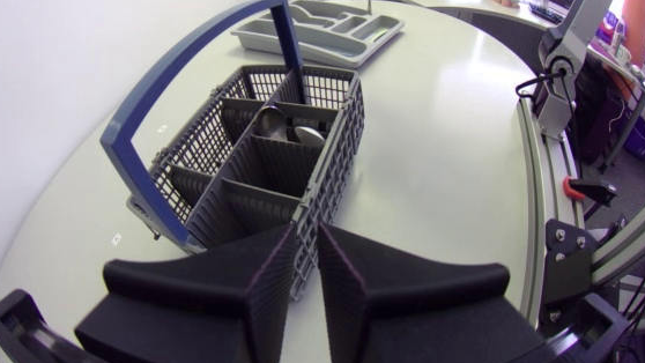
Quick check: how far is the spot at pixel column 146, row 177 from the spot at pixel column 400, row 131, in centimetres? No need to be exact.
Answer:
33
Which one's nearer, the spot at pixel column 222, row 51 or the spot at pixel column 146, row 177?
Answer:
spot at pixel column 146, row 177
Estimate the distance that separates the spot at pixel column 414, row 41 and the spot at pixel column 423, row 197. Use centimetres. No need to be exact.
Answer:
45
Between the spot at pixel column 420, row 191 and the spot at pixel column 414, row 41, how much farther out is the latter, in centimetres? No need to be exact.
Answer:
24
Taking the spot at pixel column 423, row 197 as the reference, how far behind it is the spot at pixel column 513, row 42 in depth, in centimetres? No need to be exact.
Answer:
119
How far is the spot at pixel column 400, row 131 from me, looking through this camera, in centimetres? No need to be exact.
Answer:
37
